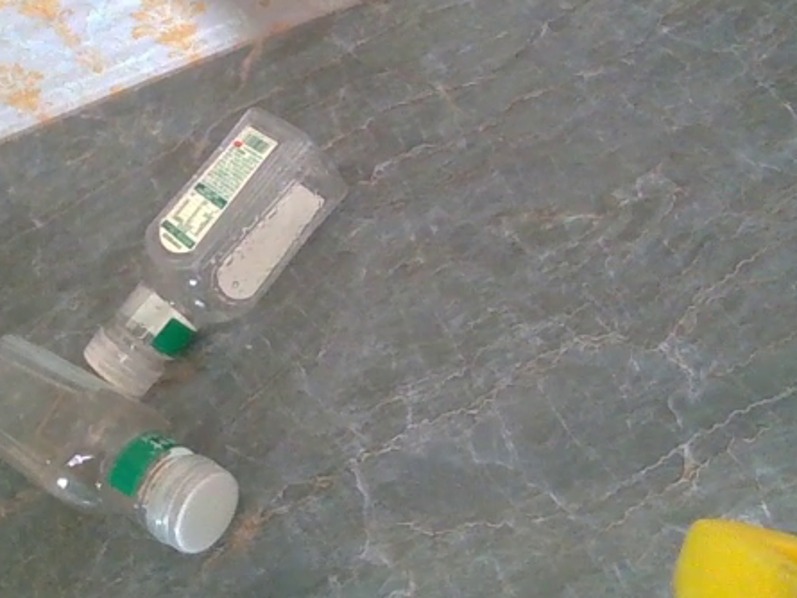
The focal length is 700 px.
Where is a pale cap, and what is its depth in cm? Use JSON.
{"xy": [194, 504], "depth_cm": 29.9}
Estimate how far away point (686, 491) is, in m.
0.267
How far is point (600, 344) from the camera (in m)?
0.306
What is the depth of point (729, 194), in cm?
31.5
